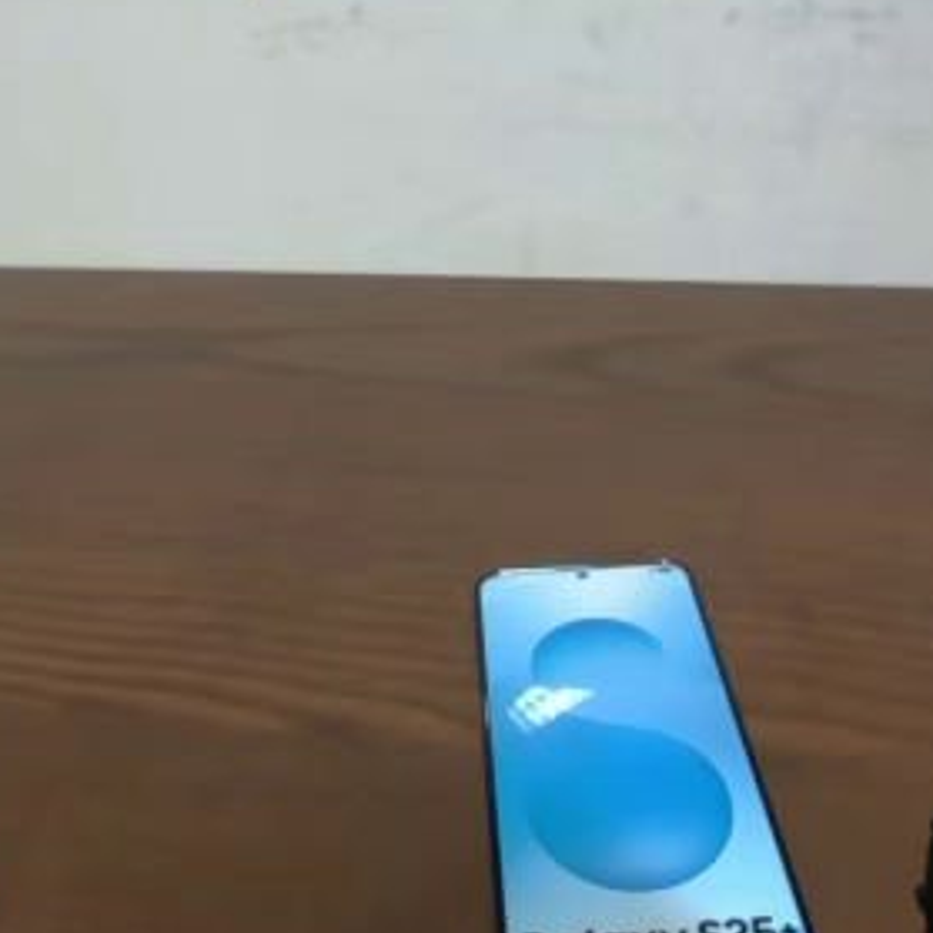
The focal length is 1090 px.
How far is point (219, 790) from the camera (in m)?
0.31
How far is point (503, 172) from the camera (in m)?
0.59
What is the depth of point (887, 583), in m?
0.38
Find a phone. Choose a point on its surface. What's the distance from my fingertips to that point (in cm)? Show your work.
Where the fingertips would meet: at (445, 834), depth ≈ 9.5 cm
Phone: at (643, 887), depth ≈ 27.0 cm
Ahead = object depth - fingertip depth = 27.0 - 9.5 = 17.5 cm
Right of the fingertips ≈ 4.8 cm
Down from the fingertips ≈ 7.5 cm
Straight-line distance = √(ahead² + right² + down²) = √(17.5² + 4.8² + 7.5²) = 19.6 cm
